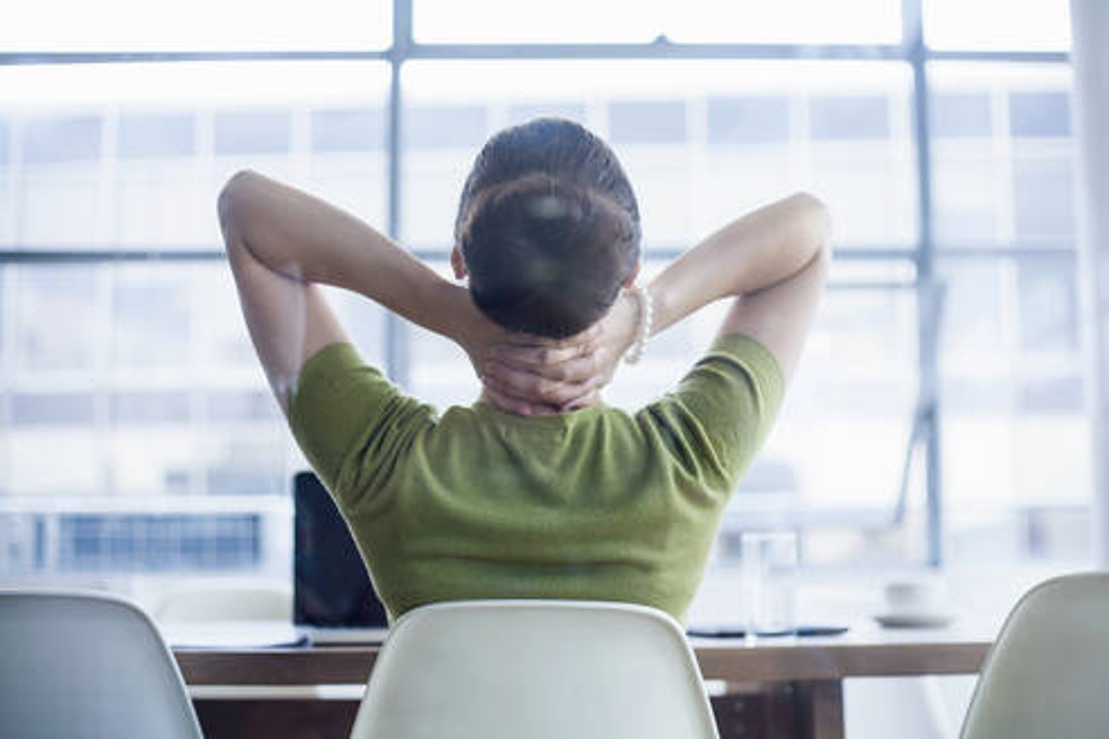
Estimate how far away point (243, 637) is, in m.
1.249
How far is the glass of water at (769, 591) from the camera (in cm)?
124.7
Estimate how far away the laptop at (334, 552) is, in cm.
123.7
